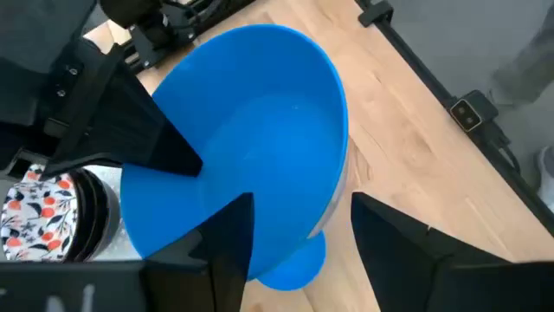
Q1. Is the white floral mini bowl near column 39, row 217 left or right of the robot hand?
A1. left

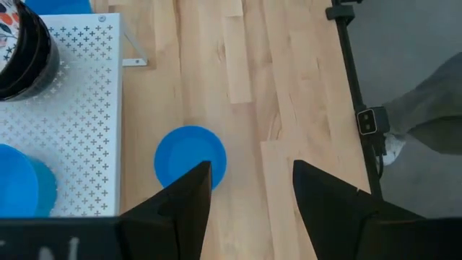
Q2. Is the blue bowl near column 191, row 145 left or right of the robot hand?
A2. left

